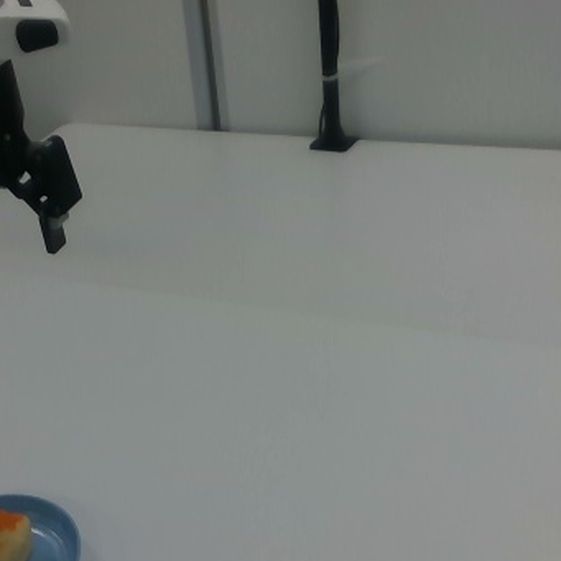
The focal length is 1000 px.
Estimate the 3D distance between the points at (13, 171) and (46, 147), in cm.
4.3
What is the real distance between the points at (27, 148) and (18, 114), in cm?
2.8
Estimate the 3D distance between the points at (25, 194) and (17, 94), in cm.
8.1
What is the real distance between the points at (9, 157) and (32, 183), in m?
0.030
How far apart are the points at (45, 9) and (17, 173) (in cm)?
13.4
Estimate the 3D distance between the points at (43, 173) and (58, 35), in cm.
10.8
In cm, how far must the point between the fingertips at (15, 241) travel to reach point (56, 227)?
6.2
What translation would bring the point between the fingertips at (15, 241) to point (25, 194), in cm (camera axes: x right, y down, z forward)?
1.9, -3.1, -6.5
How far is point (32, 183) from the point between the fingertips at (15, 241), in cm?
7.6
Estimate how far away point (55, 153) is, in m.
0.809
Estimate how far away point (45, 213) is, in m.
0.837
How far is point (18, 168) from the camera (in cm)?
82.5
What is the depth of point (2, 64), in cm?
80.0
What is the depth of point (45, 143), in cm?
80.4
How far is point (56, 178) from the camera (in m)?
0.812
